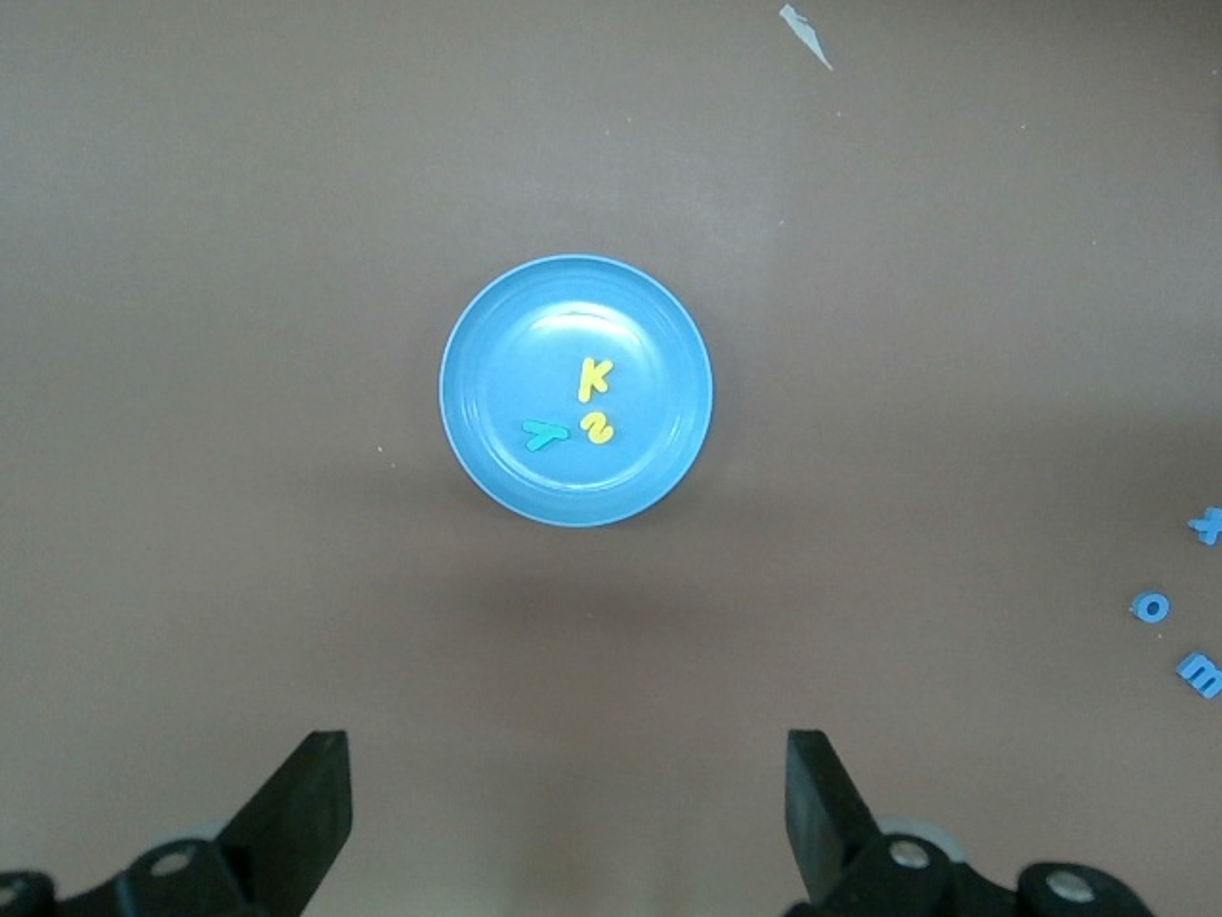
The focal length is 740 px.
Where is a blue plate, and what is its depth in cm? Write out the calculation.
Location: (575, 363)
Edges: (440, 390), (711, 390)
Size in pixels = 711 - 440 = 271 px
Physical size: about 19.8 cm
Depth = focal length * physical size / size in pixels = 740 * 19.8 / 271 = 54.1 cm
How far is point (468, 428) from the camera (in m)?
0.550
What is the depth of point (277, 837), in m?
0.118
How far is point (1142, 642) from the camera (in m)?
0.604
